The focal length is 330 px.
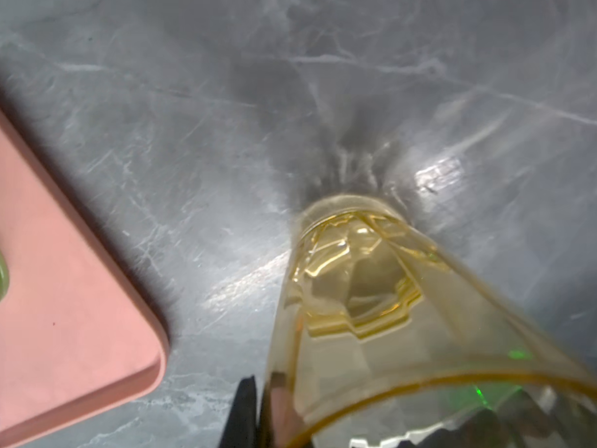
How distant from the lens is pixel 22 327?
7.41 inches

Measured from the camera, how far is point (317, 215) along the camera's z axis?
0.152 metres

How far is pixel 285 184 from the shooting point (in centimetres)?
14.7

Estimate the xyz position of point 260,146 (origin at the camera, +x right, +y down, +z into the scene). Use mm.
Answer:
(-17, -31, 141)

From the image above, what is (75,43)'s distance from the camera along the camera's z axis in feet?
0.412

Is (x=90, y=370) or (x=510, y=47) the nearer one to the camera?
(x=510, y=47)

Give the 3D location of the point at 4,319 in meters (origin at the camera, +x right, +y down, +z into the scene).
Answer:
(-0.185, 0.056, 0.187)

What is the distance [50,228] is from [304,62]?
15.0 centimetres

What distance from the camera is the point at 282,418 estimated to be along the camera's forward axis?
0.074 metres

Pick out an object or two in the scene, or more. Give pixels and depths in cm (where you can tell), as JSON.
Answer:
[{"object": "grey marbled tabletop", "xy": [534, 49], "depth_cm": 12.4}, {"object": "yellow see-through tumbler", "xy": [355, 287]}]

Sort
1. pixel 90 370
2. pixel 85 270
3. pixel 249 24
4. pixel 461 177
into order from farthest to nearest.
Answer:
pixel 90 370 → pixel 85 270 → pixel 461 177 → pixel 249 24

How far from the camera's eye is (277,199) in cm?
15.0

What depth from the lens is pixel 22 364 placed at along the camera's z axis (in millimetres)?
201

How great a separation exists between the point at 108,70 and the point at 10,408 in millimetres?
244

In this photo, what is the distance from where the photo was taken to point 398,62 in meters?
0.127

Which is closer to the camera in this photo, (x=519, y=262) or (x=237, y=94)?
(x=237, y=94)

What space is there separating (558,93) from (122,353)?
23.9 centimetres

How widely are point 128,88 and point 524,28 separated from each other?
151 millimetres
